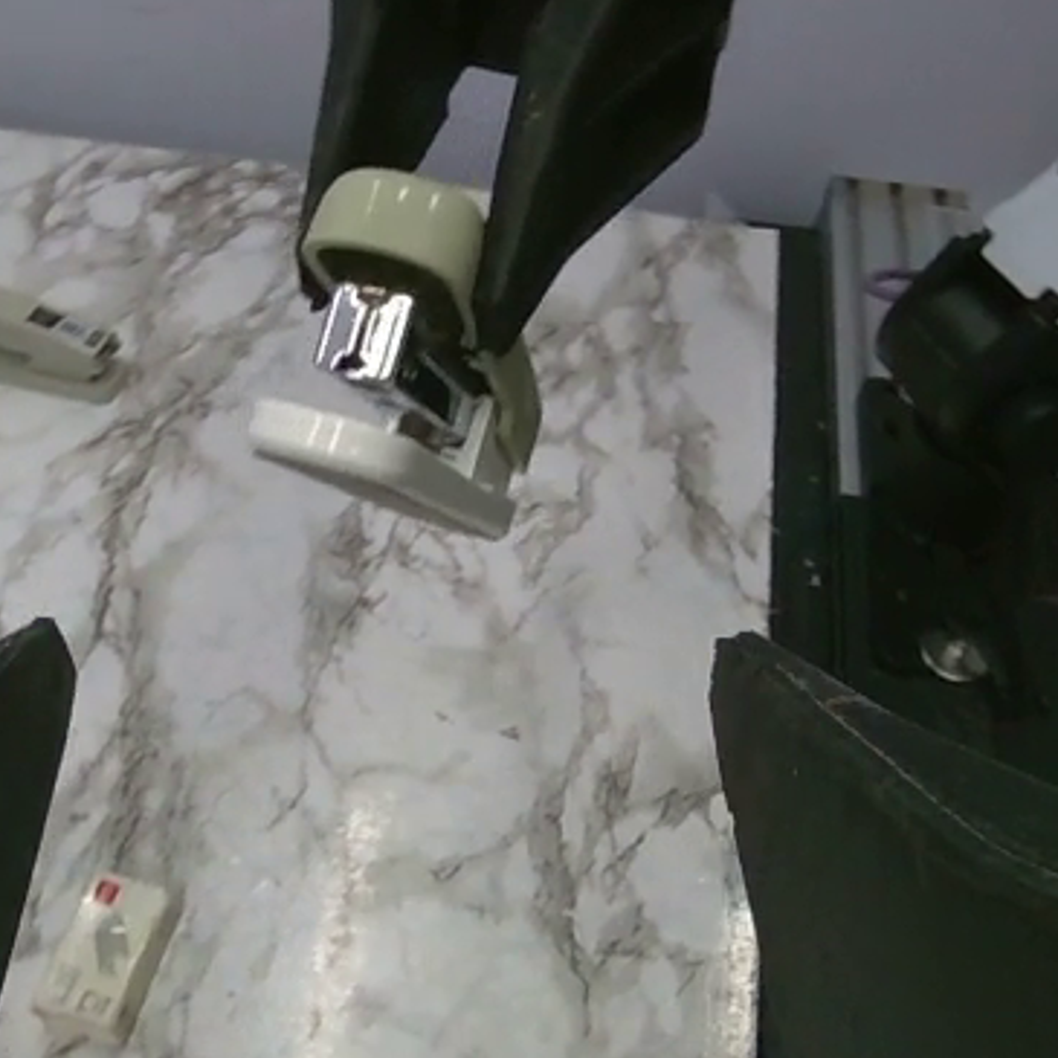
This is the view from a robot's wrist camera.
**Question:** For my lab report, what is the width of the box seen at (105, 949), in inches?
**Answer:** 1.4 inches

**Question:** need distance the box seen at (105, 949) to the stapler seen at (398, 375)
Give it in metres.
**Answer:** 0.305 metres

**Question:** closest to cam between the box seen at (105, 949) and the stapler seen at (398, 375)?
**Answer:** The stapler

